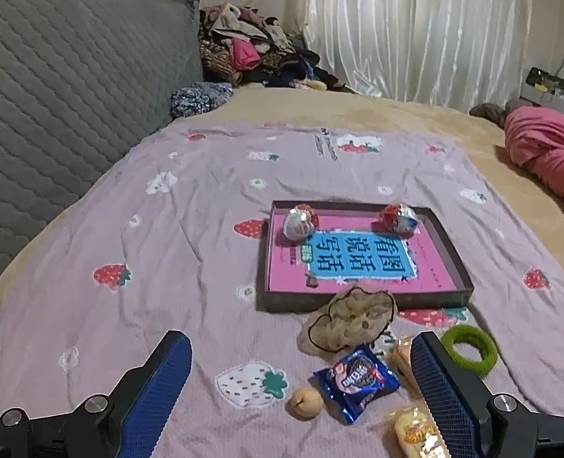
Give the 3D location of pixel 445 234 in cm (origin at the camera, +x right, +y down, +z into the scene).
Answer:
(28.3, 0.6, 52.4)

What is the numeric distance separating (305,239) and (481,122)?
1468mm

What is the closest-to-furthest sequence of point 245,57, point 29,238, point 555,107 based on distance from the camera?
1. point 29,238
2. point 245,57
3. point 555,107

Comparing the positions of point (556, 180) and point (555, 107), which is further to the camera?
point (555, 107)

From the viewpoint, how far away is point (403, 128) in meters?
1.159

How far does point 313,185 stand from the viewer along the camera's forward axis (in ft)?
2.269

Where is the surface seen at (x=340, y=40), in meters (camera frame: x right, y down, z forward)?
(0.428, -1.485, 2.261)

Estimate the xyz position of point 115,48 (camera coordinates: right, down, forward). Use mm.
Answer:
(-532, -570, 833)

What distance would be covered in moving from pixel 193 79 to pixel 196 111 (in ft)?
1.291

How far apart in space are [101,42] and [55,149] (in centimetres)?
39.2

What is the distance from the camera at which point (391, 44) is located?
89.25 inches

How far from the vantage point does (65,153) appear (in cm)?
65.0

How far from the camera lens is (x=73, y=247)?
0.491 metres

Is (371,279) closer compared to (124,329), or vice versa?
(124,329)

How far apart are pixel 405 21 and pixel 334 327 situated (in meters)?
2.712

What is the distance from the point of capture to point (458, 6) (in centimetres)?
204.0

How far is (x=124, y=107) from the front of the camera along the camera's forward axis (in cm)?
91.3

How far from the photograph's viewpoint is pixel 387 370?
0.325 metres

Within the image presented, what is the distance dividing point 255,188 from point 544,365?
60.7 cm

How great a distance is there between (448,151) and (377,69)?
5.925 feet

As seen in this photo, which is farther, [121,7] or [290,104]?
[290,104]

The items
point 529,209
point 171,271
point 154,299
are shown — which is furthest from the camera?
point 529,209

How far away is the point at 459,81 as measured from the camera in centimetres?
243.9
